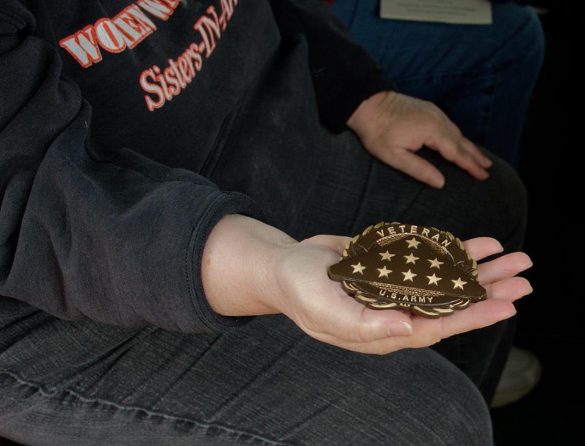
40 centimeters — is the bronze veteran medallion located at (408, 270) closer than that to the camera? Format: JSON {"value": false}
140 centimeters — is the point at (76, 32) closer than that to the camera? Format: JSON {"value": true}
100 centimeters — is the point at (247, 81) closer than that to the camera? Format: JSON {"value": true}
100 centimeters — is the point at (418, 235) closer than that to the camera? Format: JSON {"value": true}
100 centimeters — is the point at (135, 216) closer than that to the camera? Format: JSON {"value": true}
